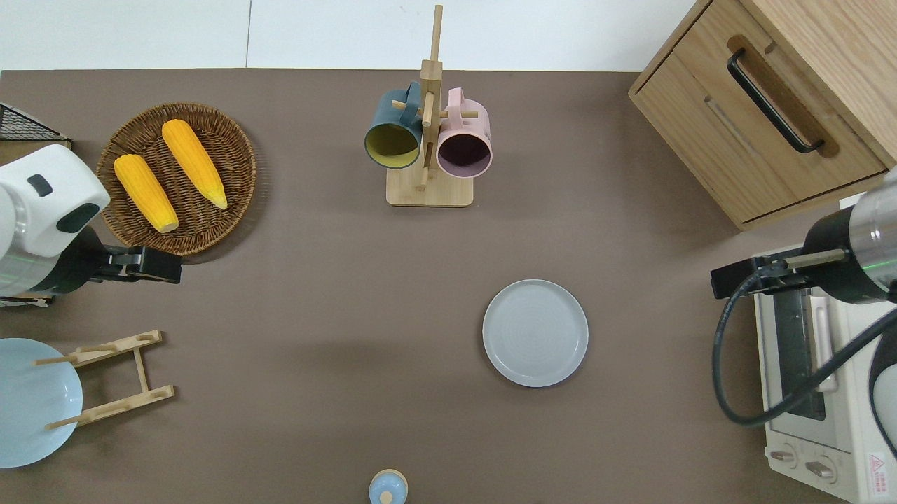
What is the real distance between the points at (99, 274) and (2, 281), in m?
0.112
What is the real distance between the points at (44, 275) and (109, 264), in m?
0.060
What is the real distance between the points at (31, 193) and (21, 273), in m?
0.062
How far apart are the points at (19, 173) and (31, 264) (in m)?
0.072
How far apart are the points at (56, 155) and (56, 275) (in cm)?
10.1
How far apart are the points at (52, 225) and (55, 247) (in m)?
0.022
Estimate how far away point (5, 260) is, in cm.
35.2
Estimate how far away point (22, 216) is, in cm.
36.1
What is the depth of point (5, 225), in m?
0.347
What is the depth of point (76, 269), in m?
0.427
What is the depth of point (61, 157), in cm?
39.1
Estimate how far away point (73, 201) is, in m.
0.380
